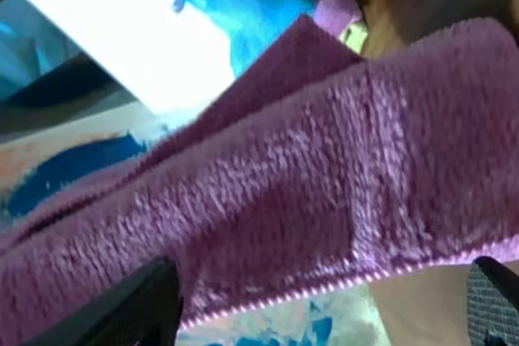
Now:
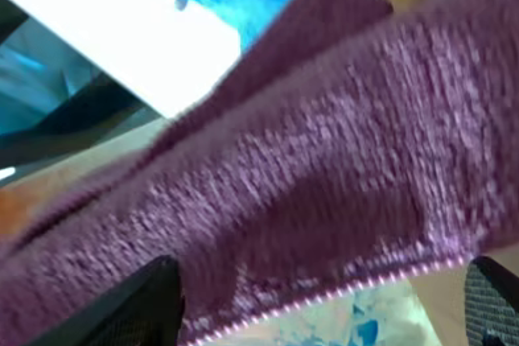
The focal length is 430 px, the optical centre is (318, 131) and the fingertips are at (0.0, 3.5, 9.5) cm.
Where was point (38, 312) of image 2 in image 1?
[33, 298]
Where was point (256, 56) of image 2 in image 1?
[237, 91]
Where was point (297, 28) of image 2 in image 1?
[274, 71]
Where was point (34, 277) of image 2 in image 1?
[33, 268]
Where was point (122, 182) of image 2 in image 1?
[113, 191]
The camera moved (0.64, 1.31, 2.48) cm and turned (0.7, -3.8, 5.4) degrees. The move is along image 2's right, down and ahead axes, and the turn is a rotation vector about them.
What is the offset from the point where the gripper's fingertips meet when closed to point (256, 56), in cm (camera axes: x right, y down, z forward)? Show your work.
Match in image 1: (237, 91)
Lens distortion: small
Without the rotation = (237, 91) rotated by (-0.7, 3.8, -5.4) degrees = (263, 103)
Disparity in y = 103 - 56 = 47 px
Pixels from centre = 103 - 131 = -28 px
Depth = (focal length * move down - pixels from centre * move ahead) / disparity = (430 * 1.31 - (-28) * 2.48) / 47 = (563.3 - (-69.44)) / 47 = 632.74 / 47 = 13.5 cm
Right of the camera = (x - centre x) * depth / focal length = (256 - 318) * 13.5 / 430 = -1.9 cm
Down from the camera = (y - centre y) * depth / focal length = (56 - 131) * 13.5 / 430 = -2.4 cm
Offset = (right, down, depth) - fingertips = (-1.9, -2.4, 13.5) - (0.0, 3.5, 9.5) = (-1.9, -5.9, 4.0) cm
Is that point where the fingertips would close? no
